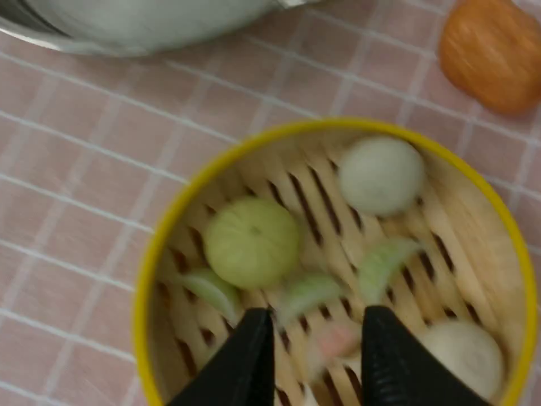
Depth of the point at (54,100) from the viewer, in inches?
14.6 in.
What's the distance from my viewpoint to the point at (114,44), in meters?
0.323 m.
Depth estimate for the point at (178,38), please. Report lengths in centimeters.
32.8 cm.
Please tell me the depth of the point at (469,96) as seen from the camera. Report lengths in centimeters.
38.1 cm.
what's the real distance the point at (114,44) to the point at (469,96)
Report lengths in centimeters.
25.3 cm.
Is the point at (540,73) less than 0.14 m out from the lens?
No.
